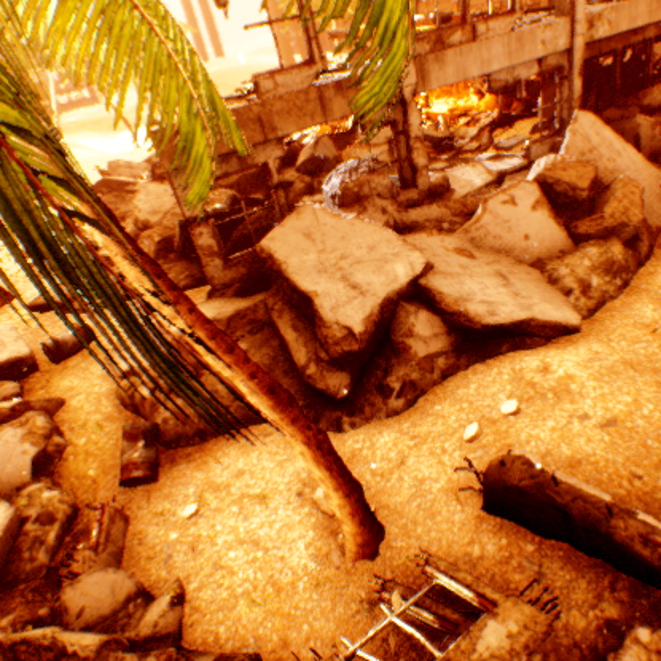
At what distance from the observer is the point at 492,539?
18.7ft

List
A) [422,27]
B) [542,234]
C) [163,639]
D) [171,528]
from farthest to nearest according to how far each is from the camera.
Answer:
1. [422,27]
2. [542,234]
3. [171,528]
4. [163,639]

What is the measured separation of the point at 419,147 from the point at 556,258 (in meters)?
3.75

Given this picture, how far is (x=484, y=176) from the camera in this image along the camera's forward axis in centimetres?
1181

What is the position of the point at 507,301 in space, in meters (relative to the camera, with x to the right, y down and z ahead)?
(2.95, -0.49, 8.15)

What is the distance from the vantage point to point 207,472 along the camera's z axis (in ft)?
27.3

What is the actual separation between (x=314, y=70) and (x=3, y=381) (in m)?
8.10

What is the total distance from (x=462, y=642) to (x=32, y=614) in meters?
5.24

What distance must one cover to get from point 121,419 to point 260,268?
3.66 m

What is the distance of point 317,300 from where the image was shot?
7.86 m

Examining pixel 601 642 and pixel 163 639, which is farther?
pixel 163 639

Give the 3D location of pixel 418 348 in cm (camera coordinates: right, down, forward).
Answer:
(140, 26, 789)

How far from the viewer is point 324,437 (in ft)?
17.7

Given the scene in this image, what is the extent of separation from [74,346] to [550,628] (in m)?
9.77

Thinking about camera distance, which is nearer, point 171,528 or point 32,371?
point 171,528

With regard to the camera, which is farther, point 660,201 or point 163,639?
point 660,201

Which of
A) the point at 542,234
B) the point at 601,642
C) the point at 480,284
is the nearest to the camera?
the point at 601,642

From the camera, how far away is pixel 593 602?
4790 mm

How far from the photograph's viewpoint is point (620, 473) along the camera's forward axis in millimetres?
5697

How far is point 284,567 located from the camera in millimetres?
6309

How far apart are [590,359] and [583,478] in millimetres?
2160

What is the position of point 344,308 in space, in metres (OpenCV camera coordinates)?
(0.25, -0.36, 7.71)

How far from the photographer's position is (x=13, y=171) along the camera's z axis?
1302mm
